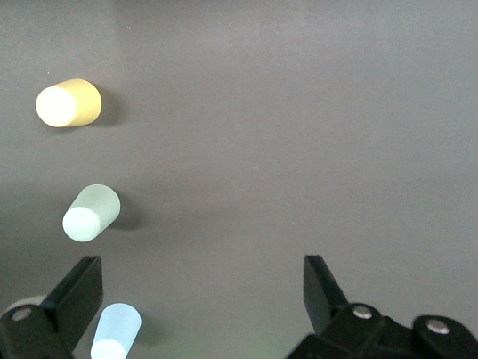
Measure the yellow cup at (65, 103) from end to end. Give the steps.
Real span ≈ 9.9 cm
Endpoints: (35, 105), (100, 101)
Apparent span = sqrt((100 - 35)^2 + (105 - 101)^2) = 65 px
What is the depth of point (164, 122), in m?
0.569
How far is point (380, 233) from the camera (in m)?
0.620
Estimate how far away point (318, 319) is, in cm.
12.8
